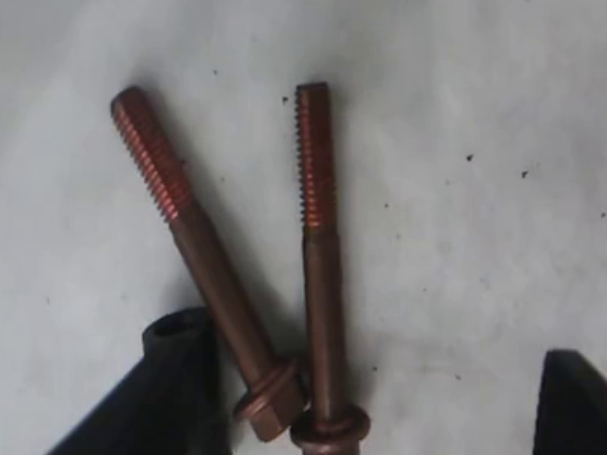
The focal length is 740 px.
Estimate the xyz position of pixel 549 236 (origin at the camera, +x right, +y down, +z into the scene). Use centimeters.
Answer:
(6.1, 0.2, 18.0)

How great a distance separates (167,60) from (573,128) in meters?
0.098

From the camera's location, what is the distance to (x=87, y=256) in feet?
0.642

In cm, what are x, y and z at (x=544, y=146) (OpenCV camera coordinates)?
(5.8, -1.9, 17.3)

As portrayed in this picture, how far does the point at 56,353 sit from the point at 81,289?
0.020 meters

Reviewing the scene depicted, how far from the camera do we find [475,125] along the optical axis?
0.173m

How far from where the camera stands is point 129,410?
3.87 inches

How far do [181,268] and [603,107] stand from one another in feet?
0.363

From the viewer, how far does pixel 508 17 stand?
0.542 ft

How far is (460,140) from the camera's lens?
0.574ft

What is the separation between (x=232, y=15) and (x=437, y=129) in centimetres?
5.5

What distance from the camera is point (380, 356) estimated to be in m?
0.194

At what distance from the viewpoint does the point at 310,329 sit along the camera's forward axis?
17.6 centimetres

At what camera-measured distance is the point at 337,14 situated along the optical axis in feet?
0.554

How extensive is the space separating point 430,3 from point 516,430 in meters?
0.112

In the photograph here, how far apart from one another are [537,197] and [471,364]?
47 mm

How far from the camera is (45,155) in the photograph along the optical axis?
18.9cm

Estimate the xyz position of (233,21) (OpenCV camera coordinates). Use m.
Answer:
(-0.016, -0.048, 0.172)
